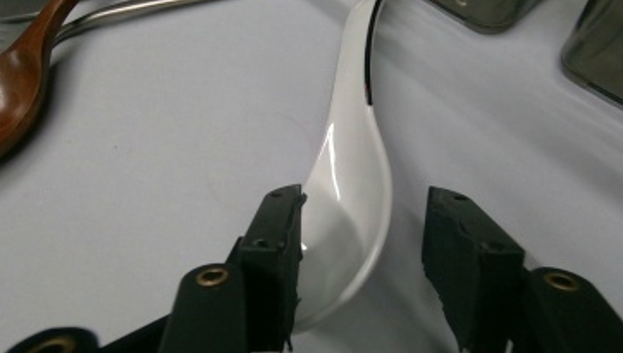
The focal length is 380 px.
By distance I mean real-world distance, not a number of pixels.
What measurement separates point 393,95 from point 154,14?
0.395 feet

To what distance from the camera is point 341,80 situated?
0.14 m

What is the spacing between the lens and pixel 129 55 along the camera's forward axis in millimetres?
169

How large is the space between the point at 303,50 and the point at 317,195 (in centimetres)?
7.2

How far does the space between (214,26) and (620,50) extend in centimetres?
14.7

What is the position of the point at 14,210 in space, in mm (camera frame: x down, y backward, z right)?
(13, -145, -112)

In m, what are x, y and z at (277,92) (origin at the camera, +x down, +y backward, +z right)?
(-0.032, -0.143, -0.012)

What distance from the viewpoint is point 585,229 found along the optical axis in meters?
0.10

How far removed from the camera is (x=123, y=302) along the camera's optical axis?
120 mm

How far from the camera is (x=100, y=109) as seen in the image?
0.16 meters

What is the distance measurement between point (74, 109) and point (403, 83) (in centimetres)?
13.6

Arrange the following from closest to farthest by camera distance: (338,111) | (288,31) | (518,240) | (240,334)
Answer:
(240,334), (518,240), (338,111), (288,31)

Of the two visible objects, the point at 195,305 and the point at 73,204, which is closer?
the point at 195,305

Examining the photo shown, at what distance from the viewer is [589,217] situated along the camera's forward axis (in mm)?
101

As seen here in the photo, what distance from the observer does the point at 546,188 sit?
0.11 meters

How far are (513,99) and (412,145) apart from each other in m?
0.04

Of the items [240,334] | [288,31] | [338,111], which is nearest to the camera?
[240,334]

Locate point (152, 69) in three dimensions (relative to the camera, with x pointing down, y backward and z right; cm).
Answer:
(-4.5, -16.2, -6.7)

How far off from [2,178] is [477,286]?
0.18m

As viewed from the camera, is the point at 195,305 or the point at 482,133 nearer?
the point at 195,305

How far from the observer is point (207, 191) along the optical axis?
5.15 inches

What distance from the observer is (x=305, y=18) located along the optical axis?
15.6 centimetres
